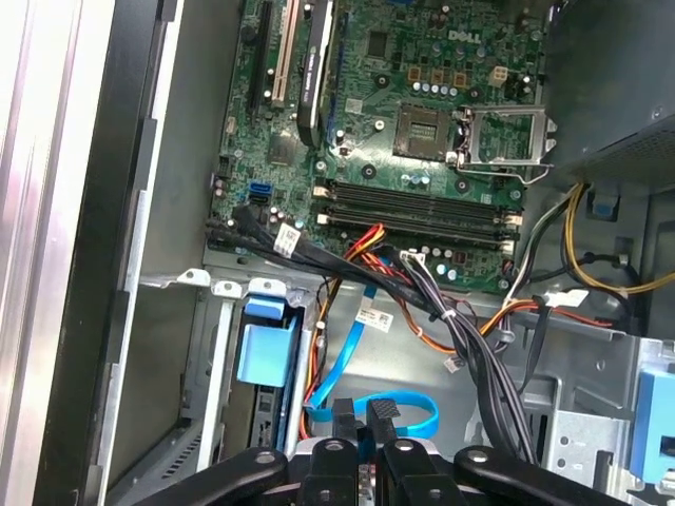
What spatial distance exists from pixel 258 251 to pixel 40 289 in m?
0.220

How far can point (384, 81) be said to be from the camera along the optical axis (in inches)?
13.33

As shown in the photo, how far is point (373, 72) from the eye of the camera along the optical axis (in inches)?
13.37

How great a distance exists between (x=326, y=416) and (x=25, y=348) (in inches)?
11.23

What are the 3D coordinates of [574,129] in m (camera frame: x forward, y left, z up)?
(0.285, -0.165, 0.088)

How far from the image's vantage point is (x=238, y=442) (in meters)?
0.195

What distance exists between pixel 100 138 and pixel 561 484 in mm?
202

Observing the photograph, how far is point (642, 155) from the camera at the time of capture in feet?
0.817

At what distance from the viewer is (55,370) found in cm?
17.5

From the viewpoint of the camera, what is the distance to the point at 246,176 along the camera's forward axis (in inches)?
13.23

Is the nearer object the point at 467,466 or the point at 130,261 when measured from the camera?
the point at 467,466

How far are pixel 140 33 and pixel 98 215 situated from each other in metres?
0.081

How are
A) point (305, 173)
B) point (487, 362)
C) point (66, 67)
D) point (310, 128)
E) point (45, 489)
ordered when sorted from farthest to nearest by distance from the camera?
point (66, 67), point (305, 173), point (310, 128), point (487, 362), point (45, 489)

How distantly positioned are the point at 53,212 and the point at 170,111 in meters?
0.203

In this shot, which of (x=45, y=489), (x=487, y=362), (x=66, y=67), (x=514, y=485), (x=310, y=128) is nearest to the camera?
(x=514, y=485)

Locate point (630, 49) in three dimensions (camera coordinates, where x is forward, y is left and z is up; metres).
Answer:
(0.241, -0.172, 0.121)

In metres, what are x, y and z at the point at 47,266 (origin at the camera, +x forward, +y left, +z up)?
(0.356, 0.247, -0.007)

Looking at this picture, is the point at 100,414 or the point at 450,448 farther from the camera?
the point at 450,448

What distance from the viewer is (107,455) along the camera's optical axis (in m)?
0.181

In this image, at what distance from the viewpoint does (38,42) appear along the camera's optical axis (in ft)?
1.182

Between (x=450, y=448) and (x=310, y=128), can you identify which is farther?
(x=450, y=448)

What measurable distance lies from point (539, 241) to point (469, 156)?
9.1 centimetres

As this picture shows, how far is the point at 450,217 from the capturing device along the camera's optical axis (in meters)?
0.328
